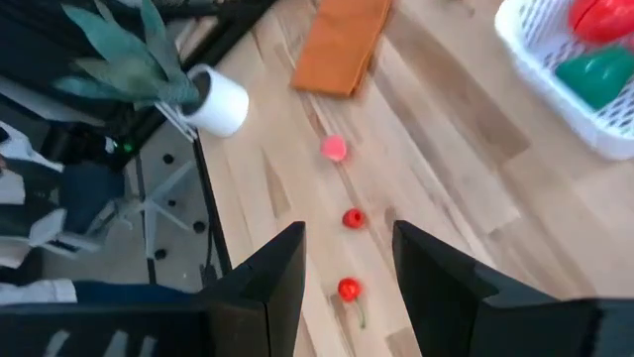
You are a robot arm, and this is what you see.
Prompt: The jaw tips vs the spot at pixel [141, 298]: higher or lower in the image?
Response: The jaw tips are higher in the image.

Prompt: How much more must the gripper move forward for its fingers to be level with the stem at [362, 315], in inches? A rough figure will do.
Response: 7 in more.

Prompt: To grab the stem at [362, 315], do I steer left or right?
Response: Confirmed: right.

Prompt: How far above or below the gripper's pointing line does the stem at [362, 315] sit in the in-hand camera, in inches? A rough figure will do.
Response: Roughly 8 in down.

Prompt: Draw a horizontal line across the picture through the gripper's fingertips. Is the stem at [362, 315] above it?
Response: No.

